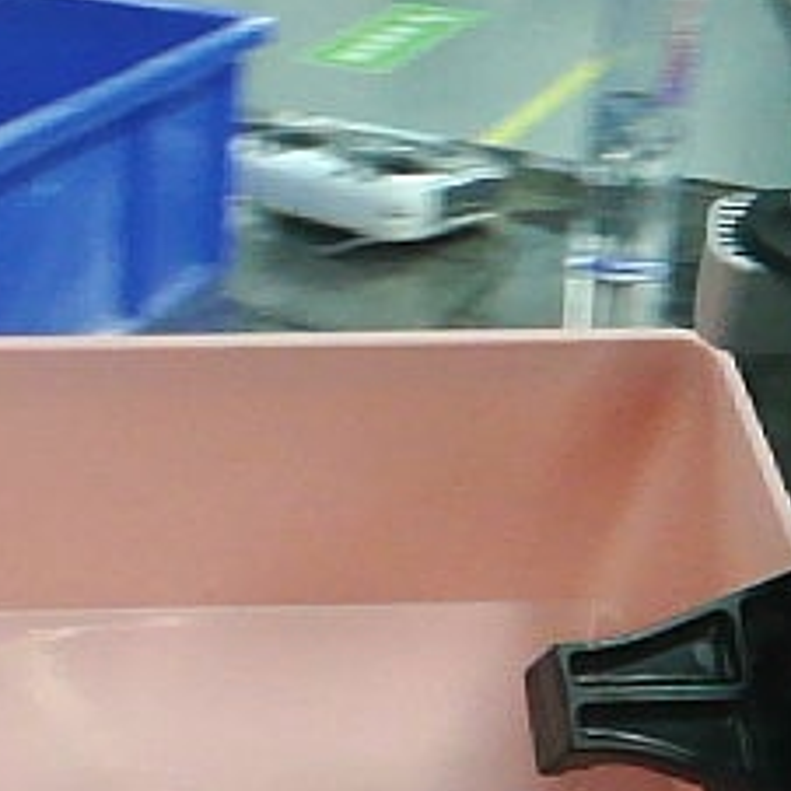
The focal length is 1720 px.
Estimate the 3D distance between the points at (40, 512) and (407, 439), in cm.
10.4
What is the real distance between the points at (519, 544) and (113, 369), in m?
0.132
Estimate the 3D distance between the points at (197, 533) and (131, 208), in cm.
51.5
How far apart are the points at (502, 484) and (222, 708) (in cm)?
10.0
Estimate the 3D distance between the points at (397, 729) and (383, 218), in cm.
71.3
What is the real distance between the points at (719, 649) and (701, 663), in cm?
0.4
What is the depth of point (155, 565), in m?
0.495
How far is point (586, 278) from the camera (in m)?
1.135
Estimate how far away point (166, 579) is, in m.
0.498
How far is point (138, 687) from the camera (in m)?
0.486
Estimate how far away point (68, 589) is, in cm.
49.9
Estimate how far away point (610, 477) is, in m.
0.479
